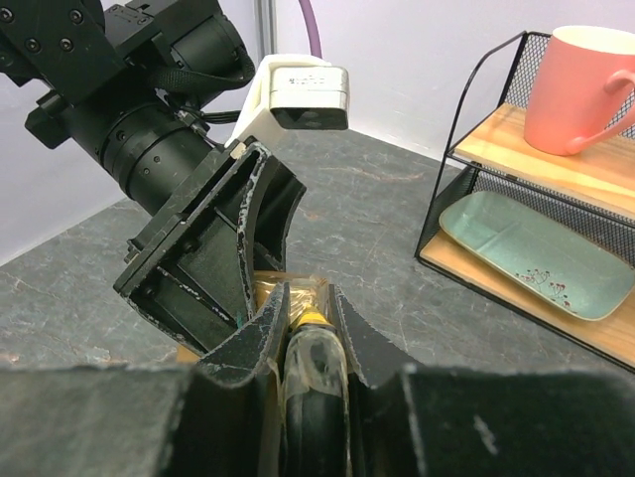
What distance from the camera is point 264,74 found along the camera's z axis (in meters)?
0.20

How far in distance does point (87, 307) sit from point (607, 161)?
1.923 feet

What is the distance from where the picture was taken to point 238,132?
0.667ft

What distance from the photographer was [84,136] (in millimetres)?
225

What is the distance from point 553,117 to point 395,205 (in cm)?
25.9

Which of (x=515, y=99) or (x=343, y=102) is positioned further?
(x=515, y=99)

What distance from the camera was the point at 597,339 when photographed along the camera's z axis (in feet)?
1.35

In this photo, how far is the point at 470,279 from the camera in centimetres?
47.4

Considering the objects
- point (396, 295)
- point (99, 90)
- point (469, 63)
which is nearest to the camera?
point (99, 90)

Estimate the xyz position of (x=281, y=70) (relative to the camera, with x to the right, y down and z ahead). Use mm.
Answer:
(-18, -88, 202)

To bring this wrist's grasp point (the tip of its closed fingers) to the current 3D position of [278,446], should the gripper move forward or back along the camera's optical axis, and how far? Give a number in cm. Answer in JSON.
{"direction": "back", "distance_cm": 7.4}

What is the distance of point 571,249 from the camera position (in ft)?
1.59

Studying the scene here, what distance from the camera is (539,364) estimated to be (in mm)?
405

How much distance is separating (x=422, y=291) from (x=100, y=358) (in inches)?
14.47

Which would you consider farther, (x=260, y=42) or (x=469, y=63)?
(x=260, y=42)

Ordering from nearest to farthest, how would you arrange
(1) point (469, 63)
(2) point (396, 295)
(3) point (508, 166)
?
(3) point (508, 166)
(2) point (396, 295)
(1) point (469, 63)

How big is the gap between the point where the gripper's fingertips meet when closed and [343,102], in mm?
109

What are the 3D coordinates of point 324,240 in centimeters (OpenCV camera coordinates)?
(1.3, 0.2, 53.8)

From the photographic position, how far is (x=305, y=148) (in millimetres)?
720

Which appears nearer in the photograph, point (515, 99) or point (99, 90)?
point (99, 90)

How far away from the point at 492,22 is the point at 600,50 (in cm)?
28.6

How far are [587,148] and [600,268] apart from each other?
0.494ft

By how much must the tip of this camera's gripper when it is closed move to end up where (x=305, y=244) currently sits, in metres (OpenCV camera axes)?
(-0.013, -0.013, 0.383)

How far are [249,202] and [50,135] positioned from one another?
142 mm

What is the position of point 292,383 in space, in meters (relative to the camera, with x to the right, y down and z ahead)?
(-0.005, 0.029, 0.079)

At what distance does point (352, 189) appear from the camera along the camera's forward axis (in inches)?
24.76

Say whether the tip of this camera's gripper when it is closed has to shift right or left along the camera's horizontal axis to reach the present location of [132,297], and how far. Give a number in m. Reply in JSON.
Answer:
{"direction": "left", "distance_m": 0.086}
